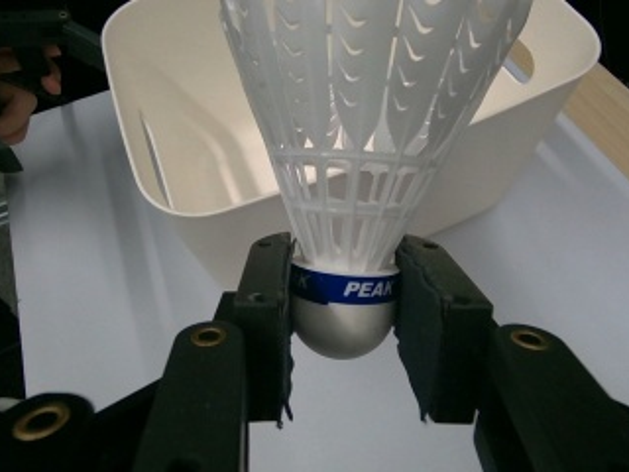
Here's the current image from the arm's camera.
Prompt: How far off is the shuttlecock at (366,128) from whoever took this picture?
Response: 0.064 m

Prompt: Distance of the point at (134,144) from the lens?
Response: 0.223 m

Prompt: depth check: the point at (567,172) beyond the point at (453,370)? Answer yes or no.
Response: yes

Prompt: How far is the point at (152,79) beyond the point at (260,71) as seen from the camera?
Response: 0.243 m

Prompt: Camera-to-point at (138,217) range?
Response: 0.366 m

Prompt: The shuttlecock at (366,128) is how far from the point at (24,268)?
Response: 0.384 m

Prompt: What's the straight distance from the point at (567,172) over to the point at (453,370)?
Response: 0.361 m

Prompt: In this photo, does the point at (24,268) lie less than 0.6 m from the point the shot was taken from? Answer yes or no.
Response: yes

